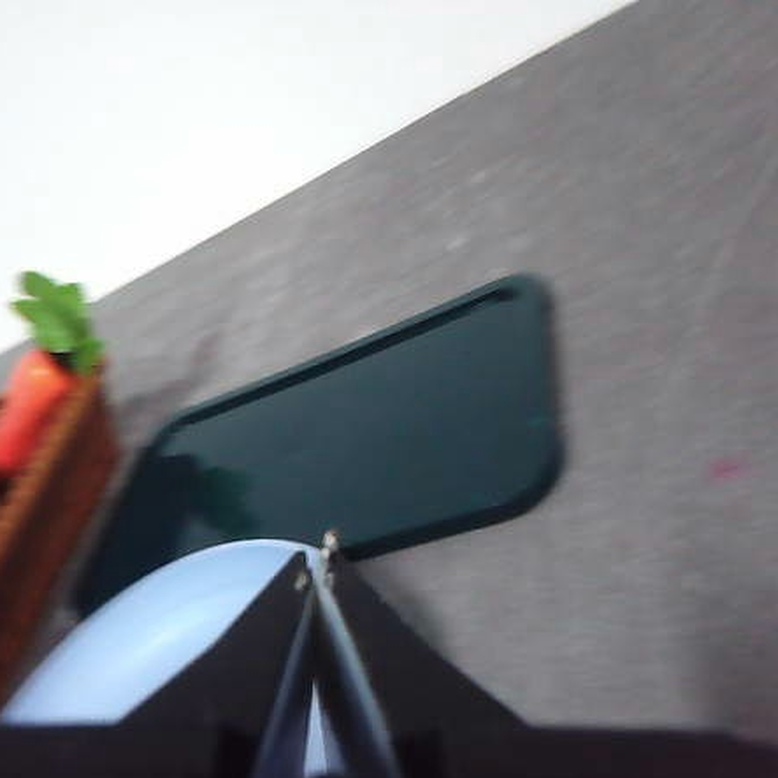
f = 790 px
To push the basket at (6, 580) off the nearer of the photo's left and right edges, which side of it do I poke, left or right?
right
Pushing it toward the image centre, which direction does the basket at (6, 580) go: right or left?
right
